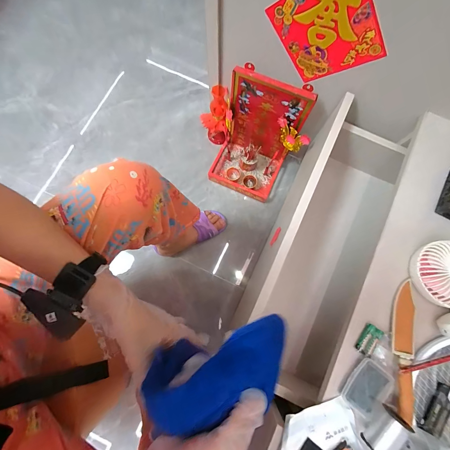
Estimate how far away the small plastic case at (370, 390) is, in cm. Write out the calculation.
Endpoints: (383, 368), (350, 406)
Actual size ≈ 7.8 cm
Size in pixels = √((383 - 350)² + (406 - 368)²) = 50 px
Focal length ≈ 250 px
Depth = focal length × actual size / size in pixels = 250 × 7.8 / 50 = 39.0 cm
